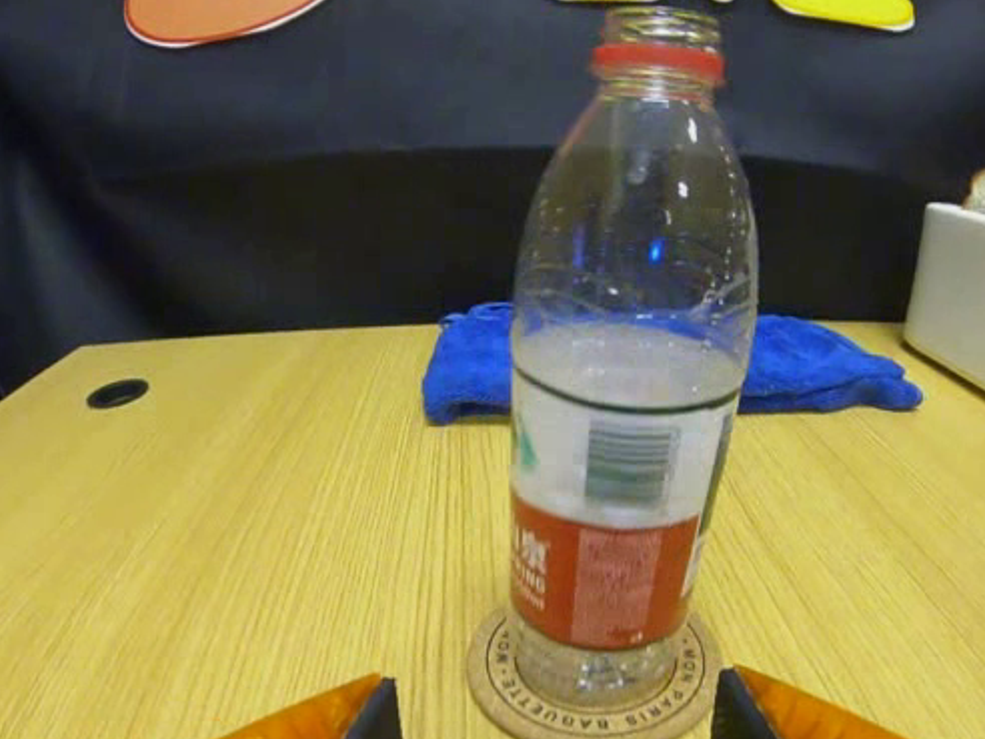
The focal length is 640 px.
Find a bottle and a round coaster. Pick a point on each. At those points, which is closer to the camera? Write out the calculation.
Bottle: pixel (639, 243), depth ≈ 12.3 cm
Round coaster: pixel (567, 729), depth ≈ 18.4 cm
Comparison: 12.3 < 18.4
Closer to the camera: bottle
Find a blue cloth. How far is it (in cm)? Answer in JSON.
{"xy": [817, 373], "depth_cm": 39.6}
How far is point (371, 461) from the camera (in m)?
0.34
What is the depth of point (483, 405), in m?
0.40
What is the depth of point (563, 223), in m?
0.13
